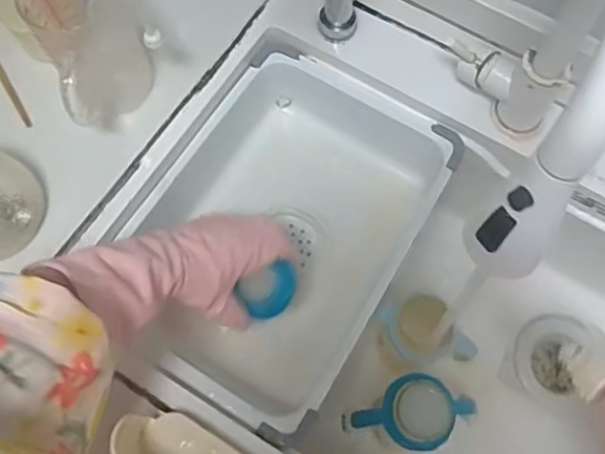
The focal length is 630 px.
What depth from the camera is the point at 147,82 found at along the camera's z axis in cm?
64.0

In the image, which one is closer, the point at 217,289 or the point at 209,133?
the point at 217,289

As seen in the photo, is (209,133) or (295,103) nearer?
(209,133)

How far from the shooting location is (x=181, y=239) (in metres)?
0.519

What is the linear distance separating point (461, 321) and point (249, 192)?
299 millimetres

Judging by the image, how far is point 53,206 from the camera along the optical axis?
60.4 cm

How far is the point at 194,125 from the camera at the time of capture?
653 millimetres

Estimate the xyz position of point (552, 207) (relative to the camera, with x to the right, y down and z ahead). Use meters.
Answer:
(0.138, -0.011, 0.339)

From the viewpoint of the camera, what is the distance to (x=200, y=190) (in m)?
0.703

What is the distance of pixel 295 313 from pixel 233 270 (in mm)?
180

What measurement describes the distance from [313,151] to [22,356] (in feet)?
1.557

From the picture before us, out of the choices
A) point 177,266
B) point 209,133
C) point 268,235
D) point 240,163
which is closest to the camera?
point 177,266

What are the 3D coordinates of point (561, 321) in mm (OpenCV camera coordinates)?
(325, 116, 784)

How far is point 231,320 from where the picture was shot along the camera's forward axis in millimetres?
589

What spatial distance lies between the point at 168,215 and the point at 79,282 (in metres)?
0.236

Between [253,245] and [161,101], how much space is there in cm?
19.6

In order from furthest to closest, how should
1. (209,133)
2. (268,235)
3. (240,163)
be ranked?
(240,163) > (209,133) > (268,235)

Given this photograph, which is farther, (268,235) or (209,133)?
(209,133)

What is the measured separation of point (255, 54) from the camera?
677mm

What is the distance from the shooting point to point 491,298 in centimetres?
76.4

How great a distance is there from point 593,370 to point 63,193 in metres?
0.479

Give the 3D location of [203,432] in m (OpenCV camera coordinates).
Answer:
(-0.079, 0.163, 0.533)

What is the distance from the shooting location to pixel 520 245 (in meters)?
0.364
